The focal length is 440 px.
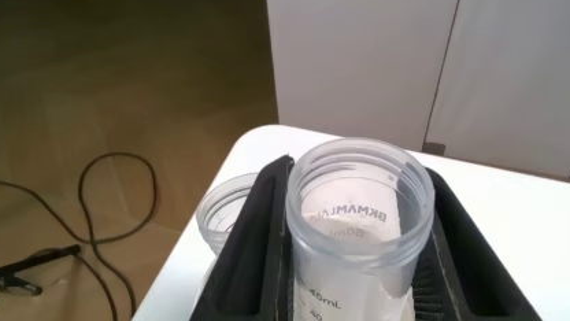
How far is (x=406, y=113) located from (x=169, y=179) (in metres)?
0.689

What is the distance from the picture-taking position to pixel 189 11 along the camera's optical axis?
1.888 m

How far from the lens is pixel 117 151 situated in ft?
4.554

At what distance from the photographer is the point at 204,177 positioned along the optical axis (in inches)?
50.88

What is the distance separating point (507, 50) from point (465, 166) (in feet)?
2.607

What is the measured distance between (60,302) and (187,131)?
0.613 m

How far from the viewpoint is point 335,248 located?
8.8cm

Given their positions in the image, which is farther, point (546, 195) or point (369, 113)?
point (369, 113)

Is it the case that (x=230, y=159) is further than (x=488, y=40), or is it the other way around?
(x=488, y=40)

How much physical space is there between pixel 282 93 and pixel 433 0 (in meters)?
0.395

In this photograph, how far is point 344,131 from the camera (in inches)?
47.05

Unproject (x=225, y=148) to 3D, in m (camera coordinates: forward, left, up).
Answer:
(1.363, 0.179, 0.033)

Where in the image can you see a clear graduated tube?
(356, 244)

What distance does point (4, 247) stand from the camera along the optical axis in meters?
1.179

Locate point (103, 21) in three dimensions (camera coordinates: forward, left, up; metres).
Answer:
(1.885, 0.741, 0.566)

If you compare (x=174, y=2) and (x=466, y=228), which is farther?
(x=174, y=2)

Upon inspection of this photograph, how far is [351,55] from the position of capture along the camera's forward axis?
1.013 meters

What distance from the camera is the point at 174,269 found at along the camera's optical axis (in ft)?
0.823
